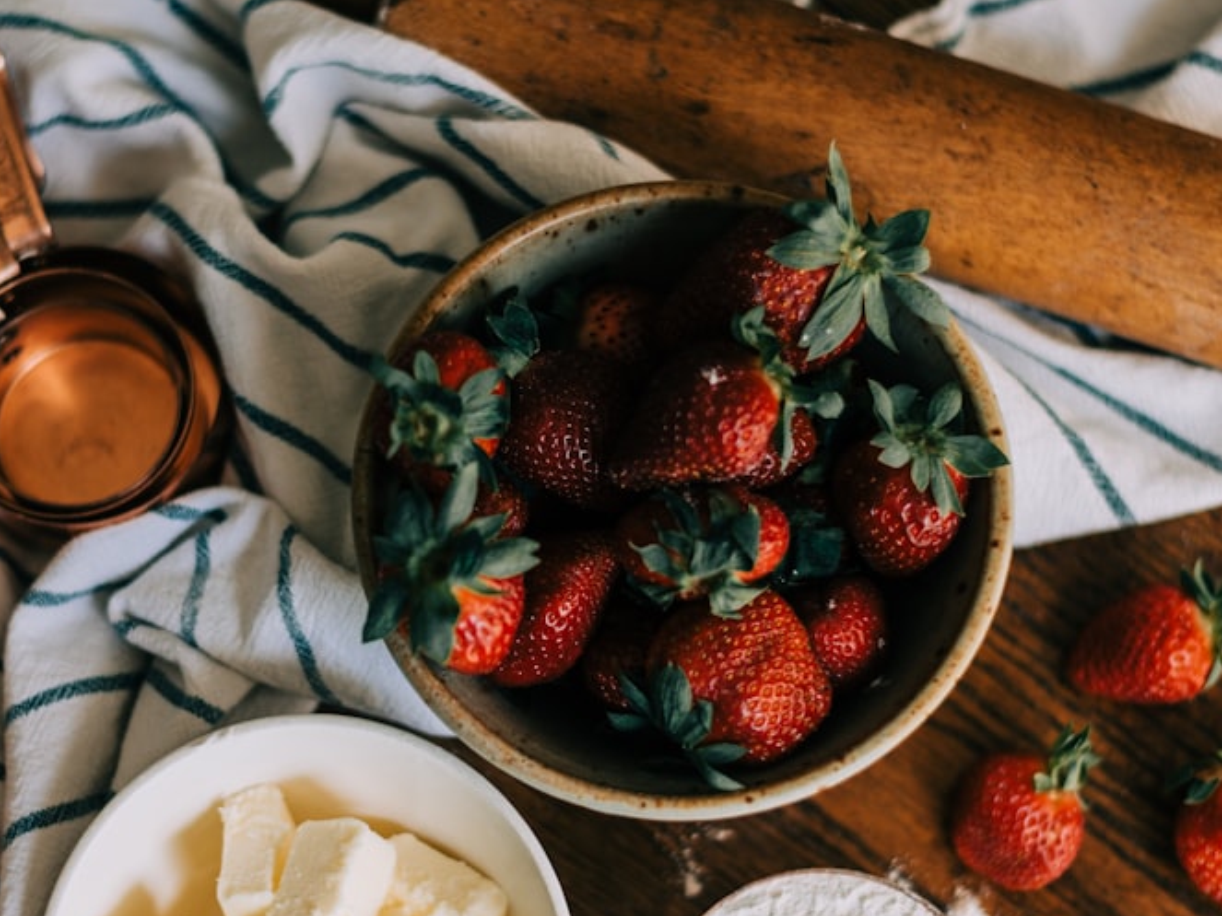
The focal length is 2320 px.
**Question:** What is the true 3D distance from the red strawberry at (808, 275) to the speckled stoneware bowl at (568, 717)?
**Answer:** around 0.111 m

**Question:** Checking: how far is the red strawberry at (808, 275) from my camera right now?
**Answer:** around 0.489 m

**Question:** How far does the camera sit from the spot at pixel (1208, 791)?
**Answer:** around 0.555 m

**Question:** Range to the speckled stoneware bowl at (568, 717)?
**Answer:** around 0.517 m

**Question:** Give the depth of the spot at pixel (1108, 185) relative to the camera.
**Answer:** around 0.547 m

